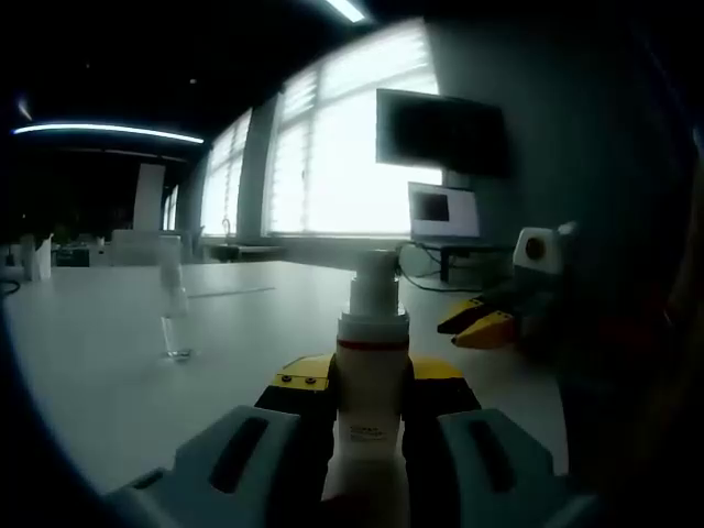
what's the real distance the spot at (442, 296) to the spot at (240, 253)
1550 millimetres
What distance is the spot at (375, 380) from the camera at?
83 millimetres
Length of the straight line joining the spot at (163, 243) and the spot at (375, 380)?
220 millimetres
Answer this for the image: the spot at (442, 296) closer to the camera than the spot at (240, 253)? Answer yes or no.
yes
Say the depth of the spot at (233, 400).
128 millimetres
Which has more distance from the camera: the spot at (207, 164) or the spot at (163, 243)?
the spot at (207, 164)
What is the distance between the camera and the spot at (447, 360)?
210 millimetres
